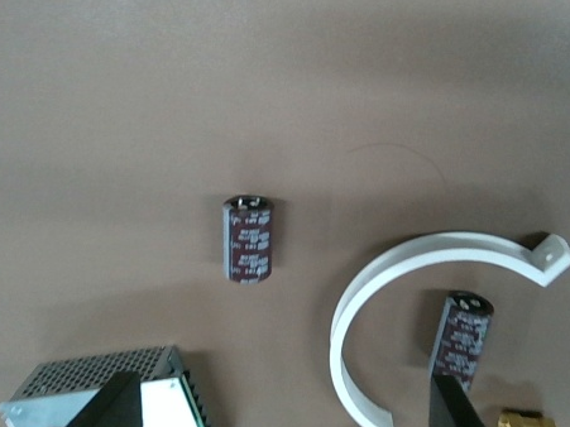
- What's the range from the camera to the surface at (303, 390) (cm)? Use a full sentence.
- The depth of the surface at (303, 390) is 35.7 centimeters.
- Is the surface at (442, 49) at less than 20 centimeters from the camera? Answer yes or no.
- No
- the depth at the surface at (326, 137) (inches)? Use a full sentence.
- The surface at (326, 137) has a depth from the camera of 11.3 inches.
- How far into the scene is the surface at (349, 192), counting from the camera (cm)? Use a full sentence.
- From where the picture was taken, the surface at (349, 192) is about 29.8 centimeters away.
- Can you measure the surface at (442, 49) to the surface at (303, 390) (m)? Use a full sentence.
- The actual distance between the surface at (442, 49) and the surface at (303, 390) is close to 0.250 meters.
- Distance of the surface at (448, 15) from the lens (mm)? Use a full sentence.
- The camera is separated from the surface at (448, 15) by 256 millimeters.
